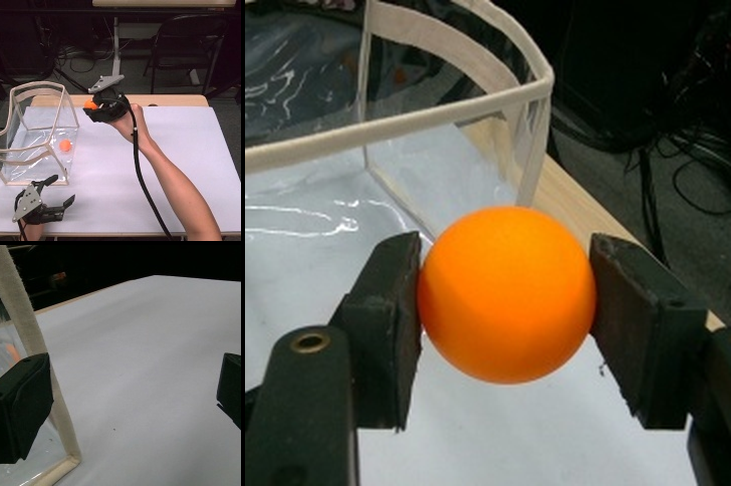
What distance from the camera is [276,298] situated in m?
0.346

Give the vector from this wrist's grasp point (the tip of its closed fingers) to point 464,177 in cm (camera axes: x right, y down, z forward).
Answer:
(-2.9, -7.7, 35.8)

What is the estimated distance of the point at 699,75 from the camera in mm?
1679

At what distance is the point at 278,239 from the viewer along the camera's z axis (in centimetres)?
37.8

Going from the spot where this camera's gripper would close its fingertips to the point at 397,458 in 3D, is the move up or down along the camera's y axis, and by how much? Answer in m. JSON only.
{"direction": "down", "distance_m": 0.138}

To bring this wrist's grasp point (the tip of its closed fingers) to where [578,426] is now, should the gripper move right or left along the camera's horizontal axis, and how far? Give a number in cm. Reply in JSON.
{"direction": "right", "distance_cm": 6.3}

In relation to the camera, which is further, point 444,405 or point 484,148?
point 484,148

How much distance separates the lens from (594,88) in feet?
5.125

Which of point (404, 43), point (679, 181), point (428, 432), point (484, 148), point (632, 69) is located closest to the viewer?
point (428, 432)

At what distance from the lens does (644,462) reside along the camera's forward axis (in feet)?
1.060

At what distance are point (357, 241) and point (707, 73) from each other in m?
1.703

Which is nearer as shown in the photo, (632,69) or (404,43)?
(404,43)

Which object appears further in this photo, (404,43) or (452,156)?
(452,156)

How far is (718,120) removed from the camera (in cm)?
178.3

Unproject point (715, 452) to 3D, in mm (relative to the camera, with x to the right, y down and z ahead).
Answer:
(34, 31, 66)

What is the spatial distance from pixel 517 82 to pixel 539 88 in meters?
0.076

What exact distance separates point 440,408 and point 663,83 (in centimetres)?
151.8

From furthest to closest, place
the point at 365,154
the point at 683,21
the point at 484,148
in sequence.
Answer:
the point at 683,21 → the point at 484,148 → the point at 365,154

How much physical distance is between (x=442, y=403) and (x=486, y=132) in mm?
326

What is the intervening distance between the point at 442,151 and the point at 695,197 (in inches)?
51.45

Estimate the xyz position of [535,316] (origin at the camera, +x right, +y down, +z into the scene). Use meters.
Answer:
(0.009, 0.014, 0.083)

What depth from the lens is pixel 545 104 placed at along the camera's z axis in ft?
0.782

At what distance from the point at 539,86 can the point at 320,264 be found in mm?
247

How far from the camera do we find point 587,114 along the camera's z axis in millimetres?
1628

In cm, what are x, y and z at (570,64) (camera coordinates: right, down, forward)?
(28.2, -61.9, 152.9)

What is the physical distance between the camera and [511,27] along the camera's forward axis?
0.277 meters

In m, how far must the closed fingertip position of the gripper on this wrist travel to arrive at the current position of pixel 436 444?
0.236
